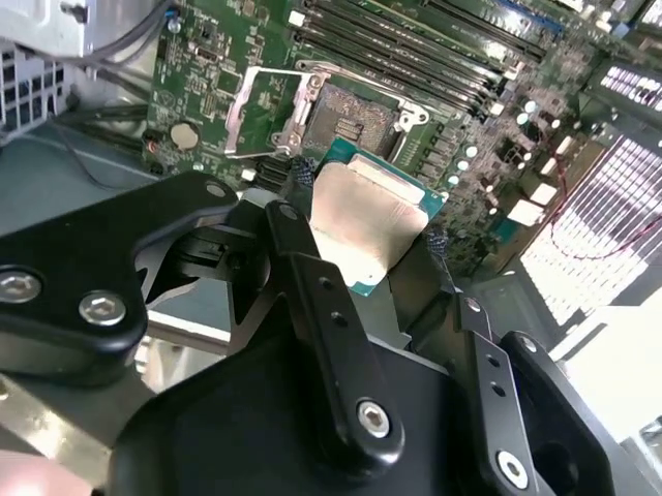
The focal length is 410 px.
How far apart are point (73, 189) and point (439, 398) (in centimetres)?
28.9

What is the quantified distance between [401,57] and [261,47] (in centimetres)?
9.6

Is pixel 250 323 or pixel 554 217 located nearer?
pixel 250 323

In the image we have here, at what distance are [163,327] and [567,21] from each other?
0.888 ft

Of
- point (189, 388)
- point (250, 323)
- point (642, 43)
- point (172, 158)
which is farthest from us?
point (172, 158)

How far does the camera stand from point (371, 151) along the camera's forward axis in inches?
12.39

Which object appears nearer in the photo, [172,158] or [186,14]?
[186,14]

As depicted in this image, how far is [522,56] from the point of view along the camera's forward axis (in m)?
0.271

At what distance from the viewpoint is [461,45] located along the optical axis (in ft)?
0.890

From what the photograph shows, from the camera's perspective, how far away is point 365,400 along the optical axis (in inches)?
2.51

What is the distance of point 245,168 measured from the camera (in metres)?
0.313

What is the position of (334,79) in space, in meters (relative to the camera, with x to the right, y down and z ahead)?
(0.004, -0.116, 0.285)

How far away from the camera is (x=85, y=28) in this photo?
20.0 centimetres

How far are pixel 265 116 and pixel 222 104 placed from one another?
32mm

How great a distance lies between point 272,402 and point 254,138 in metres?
0.276

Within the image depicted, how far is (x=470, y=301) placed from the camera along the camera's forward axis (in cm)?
12.2

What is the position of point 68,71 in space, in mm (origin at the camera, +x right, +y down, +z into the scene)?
(-191, -128, 298)

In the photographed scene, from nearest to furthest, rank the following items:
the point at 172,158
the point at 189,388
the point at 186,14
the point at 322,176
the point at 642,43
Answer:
the point at 189,388 → the point at 322,176 → the point at 642,43 → the point at 186,14 → the point at 172,158

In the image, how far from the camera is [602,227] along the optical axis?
0.266 metres

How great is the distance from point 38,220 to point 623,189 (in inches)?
14.35

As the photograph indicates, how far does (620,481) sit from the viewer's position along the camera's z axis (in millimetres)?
78

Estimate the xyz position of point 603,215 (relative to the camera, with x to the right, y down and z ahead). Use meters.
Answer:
(0.180, -0.020, 0.267)
